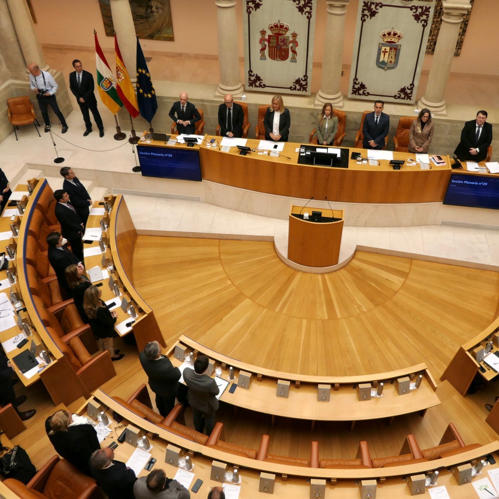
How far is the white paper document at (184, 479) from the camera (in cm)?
444.1
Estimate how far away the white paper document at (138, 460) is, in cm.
455.5
